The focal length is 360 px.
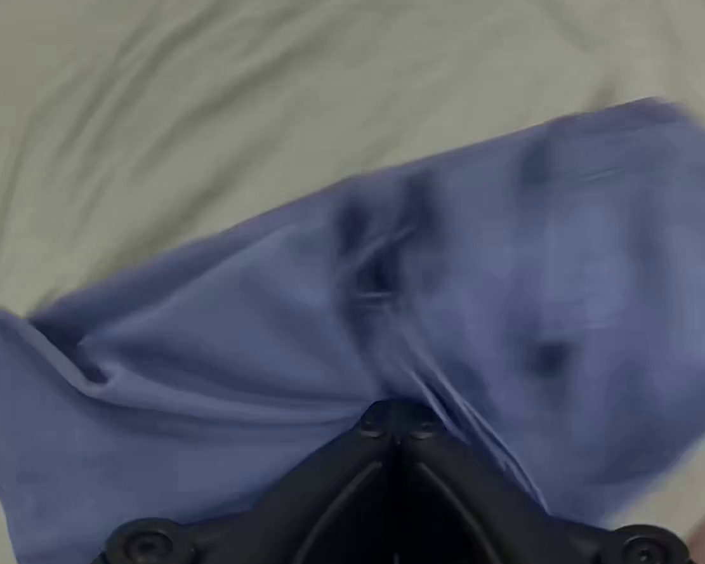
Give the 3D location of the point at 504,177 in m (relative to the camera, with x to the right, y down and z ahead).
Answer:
(0.060, -0.041, 0.130)

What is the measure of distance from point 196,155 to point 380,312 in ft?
0.360

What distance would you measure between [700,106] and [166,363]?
37.9 cm

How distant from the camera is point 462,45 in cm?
17.0

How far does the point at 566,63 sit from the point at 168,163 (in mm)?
234

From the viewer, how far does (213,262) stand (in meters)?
0.126

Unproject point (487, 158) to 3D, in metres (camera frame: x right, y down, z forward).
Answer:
(0.055, -0.051, 0.135)

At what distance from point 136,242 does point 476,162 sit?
147 mm

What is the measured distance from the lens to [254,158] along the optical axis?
14.9 cm

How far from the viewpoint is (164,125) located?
156 millimetres

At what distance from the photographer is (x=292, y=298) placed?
11.7 cm

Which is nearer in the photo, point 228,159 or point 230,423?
point 230,423

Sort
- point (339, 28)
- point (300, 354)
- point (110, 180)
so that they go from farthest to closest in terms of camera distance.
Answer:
point (339, 28)
point (110, 180)
point (300, 354)

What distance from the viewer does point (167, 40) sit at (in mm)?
178

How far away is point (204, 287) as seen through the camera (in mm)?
121

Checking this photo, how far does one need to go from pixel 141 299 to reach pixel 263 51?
5.64 inches

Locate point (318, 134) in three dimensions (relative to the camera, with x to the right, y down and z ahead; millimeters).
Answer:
(-16, -65, 151)

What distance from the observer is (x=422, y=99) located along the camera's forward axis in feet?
0.516

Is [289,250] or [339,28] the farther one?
[339,28]

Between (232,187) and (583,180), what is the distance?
148mm

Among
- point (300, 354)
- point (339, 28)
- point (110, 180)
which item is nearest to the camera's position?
point (300, 354)

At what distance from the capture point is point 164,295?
12.2 centimetres

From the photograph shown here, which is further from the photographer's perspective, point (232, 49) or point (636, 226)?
point (232, 49)
